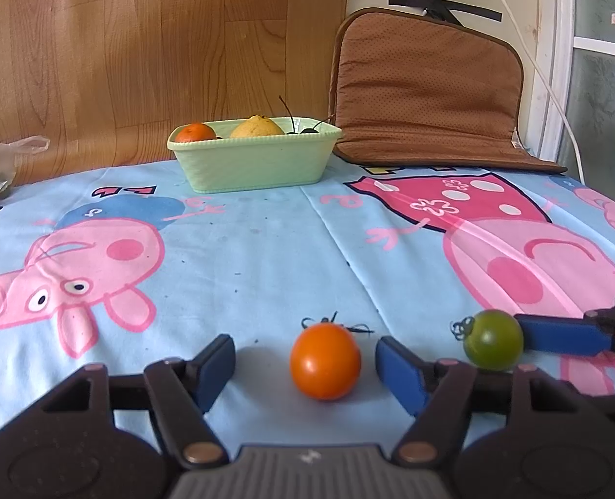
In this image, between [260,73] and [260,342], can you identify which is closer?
[260,342]

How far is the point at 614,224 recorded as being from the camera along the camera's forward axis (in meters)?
0.296

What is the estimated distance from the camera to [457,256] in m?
0.231

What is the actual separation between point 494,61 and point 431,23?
0.475 feet

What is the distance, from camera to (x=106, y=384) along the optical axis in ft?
0.253

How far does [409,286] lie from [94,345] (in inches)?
6.86

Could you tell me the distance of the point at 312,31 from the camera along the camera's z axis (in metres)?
0.461

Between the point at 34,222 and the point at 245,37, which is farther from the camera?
the point at 245,37

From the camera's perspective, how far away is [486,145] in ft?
1.806

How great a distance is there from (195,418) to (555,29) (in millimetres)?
778

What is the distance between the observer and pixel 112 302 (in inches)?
7.28

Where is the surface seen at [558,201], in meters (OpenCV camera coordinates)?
(0.287, -0.058, 0.342)

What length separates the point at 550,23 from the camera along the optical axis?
472 millimetres

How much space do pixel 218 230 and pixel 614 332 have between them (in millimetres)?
258

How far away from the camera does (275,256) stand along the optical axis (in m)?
0.232

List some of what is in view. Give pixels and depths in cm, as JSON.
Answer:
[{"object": "orange tomato", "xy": [326, 361], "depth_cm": 13.0}, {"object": "orange fruit", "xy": [196, 133], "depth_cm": 31.1}, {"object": "pale green basket", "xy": [252, 159], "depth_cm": 31.9}, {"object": "wood-patterned board", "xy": [131, 33], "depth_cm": 39.9}, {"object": "yellow pear", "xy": [257, 126], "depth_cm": 35.7}]

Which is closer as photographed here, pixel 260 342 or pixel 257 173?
pixel 260 342

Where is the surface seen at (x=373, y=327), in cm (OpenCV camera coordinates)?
(3.3, 3.9, 17.5)
